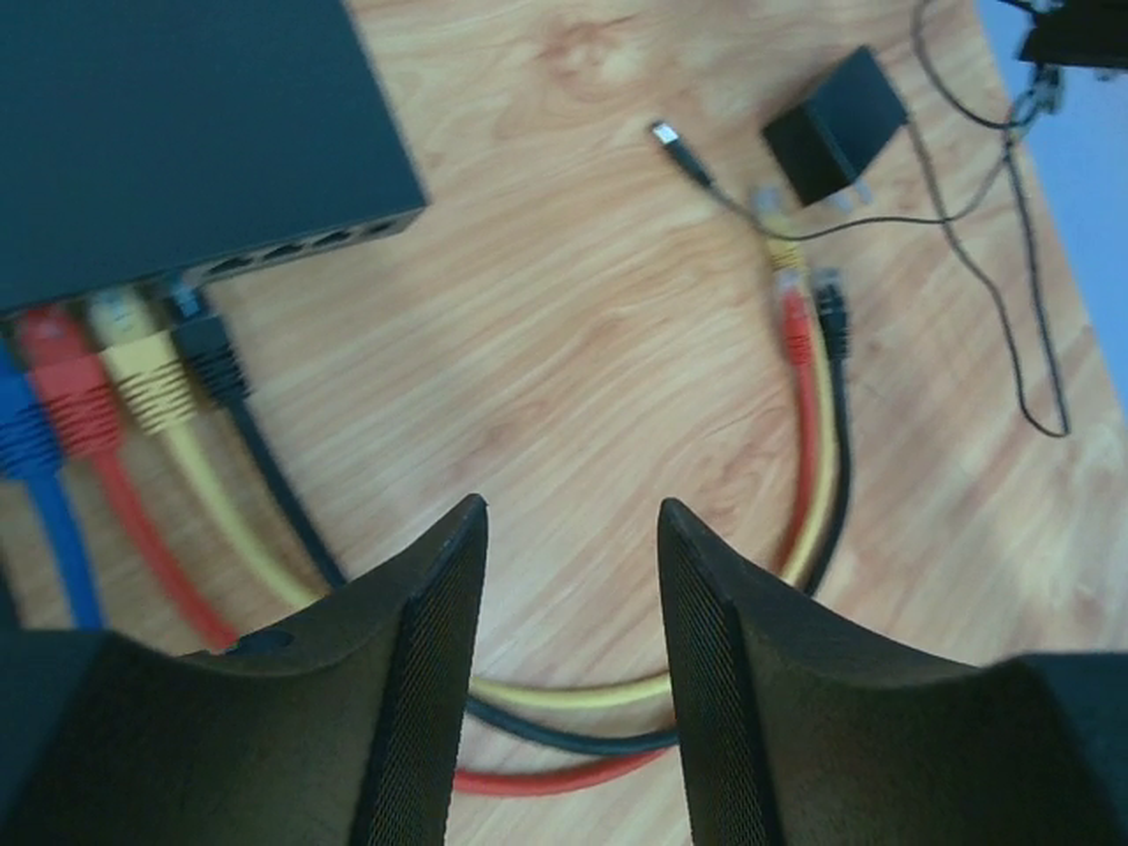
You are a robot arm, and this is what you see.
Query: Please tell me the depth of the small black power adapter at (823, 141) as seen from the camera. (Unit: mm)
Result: 307 mm
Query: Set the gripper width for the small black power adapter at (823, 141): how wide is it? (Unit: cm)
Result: 4.2 cm
